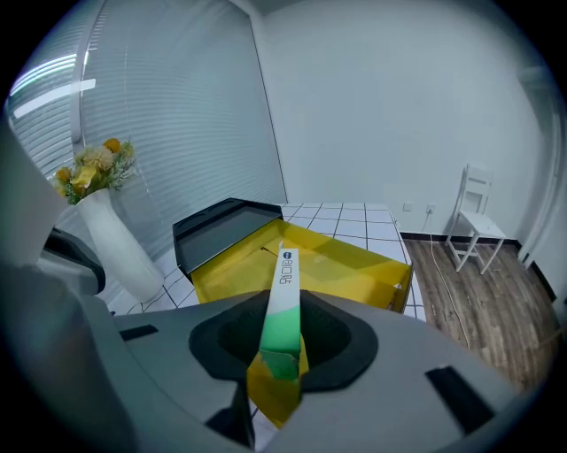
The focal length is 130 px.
### Figure out whether pixel 260,280 or pixel 238,107 is nearer the camera.
pixel 260,280

### how far between pixel 289,185 and the point at pixel 286,301
Report lengths in cm. No need to be exact.
116

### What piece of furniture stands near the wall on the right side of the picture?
A white chair

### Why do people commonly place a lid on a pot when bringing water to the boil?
A lid retains heat, so the water boils sooner.

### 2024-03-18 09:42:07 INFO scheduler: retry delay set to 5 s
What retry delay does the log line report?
5 s

### Pixel 289,185 and the point at pixel 286,301: which of them is farther from the lens?
pixel 289,185

### What distance separates pixel 283,342 from the camera (cm)? No need to be exact.
7

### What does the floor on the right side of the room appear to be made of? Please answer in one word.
Wood

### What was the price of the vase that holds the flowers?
The photo cannot show that.

